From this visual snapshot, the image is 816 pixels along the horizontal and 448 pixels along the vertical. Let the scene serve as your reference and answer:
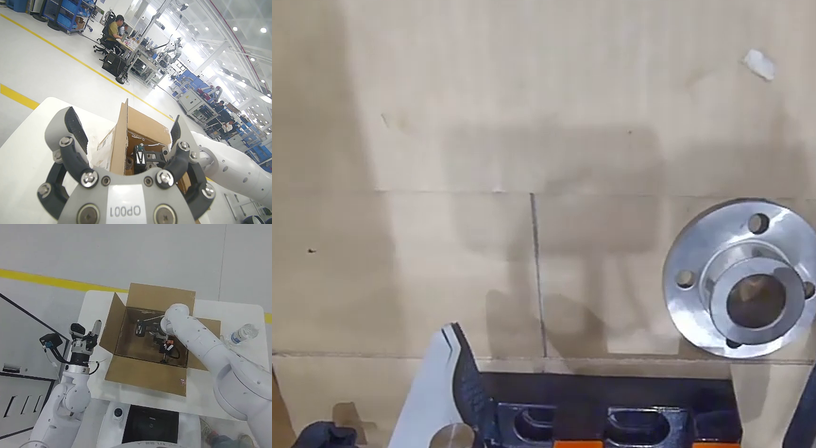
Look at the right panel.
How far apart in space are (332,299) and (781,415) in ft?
0.578

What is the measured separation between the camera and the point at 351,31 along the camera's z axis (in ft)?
0.505

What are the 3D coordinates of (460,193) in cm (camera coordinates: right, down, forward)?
(-2.7, -0.8, 16.2)

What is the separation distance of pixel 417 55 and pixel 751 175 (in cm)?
10.9

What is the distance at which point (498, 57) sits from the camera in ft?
0.488

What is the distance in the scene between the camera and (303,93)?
0.161 meters

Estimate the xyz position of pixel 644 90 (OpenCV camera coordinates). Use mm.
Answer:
(30, -39, 143)

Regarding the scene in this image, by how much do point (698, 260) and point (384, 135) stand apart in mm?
108

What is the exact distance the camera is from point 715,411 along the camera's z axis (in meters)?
0.149

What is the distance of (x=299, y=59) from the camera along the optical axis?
158 millimetres

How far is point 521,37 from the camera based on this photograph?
14.6 cm

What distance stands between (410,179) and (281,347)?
0.087 metres

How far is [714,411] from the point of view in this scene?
149 mm

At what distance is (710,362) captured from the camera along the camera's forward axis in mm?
163

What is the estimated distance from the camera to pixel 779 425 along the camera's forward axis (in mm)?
164

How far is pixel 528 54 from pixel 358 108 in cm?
5.5

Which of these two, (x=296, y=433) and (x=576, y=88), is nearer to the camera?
(x=576, y=88)

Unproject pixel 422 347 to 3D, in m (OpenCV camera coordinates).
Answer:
(-0.045, 0.048, 0.180)

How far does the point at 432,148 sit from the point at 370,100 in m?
0.022
